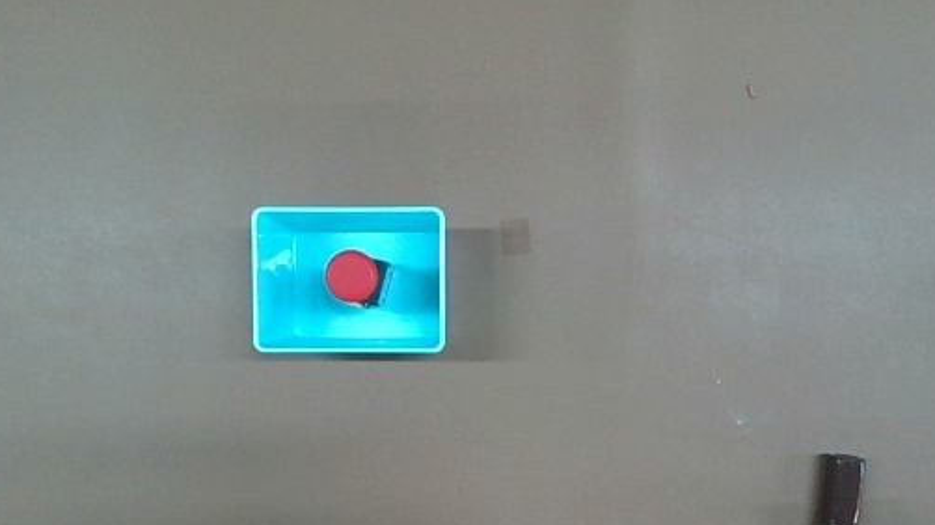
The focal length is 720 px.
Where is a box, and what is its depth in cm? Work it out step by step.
Location: (282, 289)
Edge pixels: (252, 281), (446, 281)
Size in the image = 446 - 252 = 194 px
Real size: about 15.4 cm
Depth = focal length * real size / size in the image = 720 * 15.4 / 194 = 57.2 cm
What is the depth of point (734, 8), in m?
0.594
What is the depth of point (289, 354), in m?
0.610
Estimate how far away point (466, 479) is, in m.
0.616
